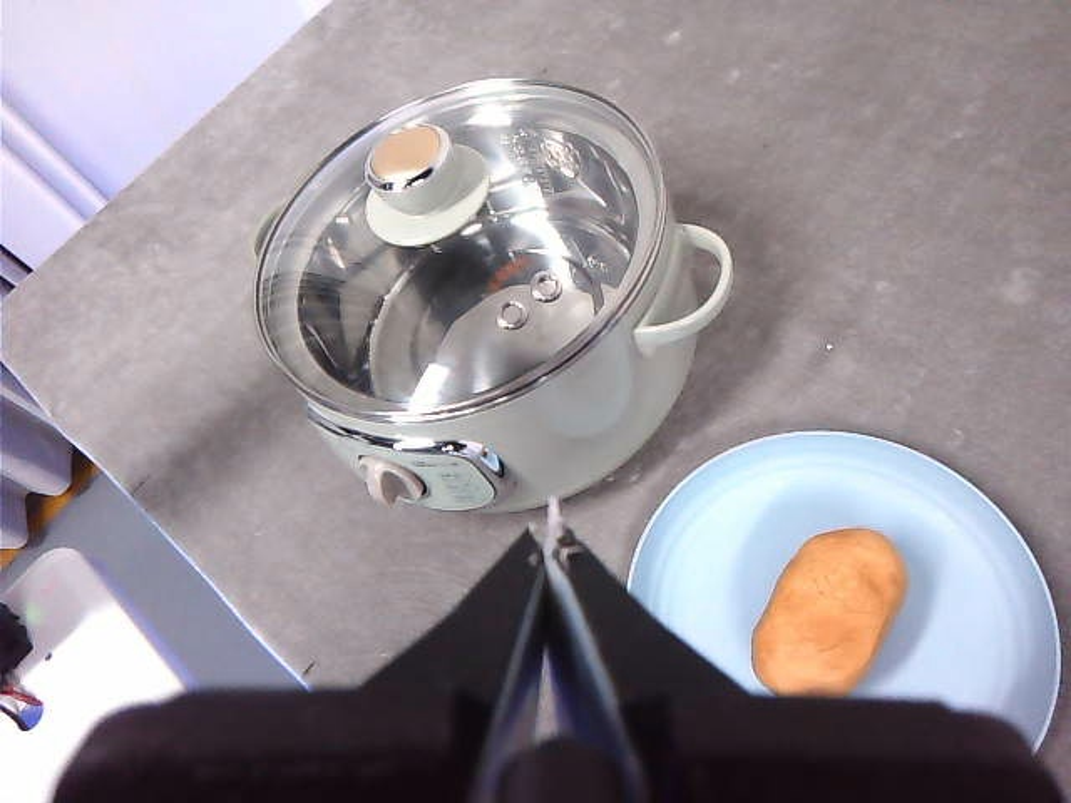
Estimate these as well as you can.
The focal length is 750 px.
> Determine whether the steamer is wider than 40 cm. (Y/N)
N
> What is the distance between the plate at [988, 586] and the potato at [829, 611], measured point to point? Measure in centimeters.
roughly 9.7 cm
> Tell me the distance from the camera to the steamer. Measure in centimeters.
roughly 37.6 cm
